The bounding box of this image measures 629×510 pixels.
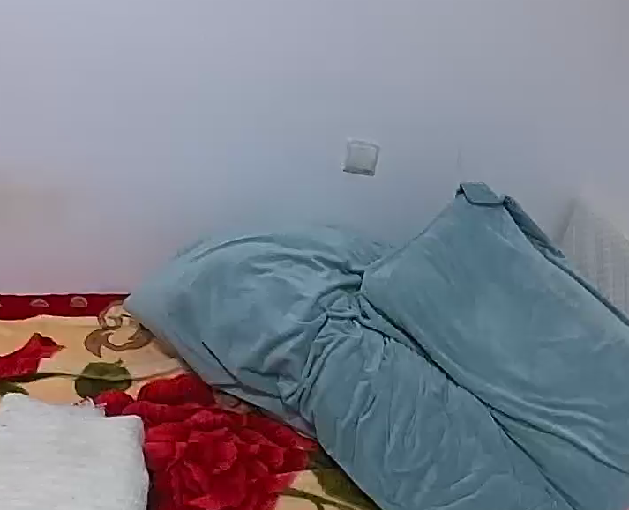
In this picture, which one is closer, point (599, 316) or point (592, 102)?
point (599, 316)

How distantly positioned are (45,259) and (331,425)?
850 mm

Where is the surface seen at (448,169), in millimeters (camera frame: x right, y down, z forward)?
(379, -251, 1482)

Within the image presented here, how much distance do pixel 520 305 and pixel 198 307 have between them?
0.666m

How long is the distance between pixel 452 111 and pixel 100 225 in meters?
0.966

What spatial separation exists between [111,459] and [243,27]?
96.5cm

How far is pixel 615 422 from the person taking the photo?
931mm

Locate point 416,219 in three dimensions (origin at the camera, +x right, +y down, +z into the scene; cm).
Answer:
(29.2, -10.9, 152.8)

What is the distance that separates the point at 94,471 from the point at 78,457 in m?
0.037

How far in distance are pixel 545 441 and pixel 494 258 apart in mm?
389

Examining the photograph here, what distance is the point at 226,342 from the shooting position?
1.032m

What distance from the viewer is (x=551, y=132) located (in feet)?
4.921

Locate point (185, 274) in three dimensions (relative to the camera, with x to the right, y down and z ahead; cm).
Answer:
(-26.8, 3.9, 111.2)

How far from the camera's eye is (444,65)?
1331 millimetres

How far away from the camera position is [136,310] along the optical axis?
116.2cm

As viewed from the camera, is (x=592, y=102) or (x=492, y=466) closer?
(x=492, y=466)

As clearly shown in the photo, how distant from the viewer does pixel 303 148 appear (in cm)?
134.9

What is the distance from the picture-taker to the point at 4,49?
1.027 m

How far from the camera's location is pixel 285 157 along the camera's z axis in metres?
1.348

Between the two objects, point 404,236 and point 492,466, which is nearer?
point 492,466

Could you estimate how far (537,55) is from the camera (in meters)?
1.369
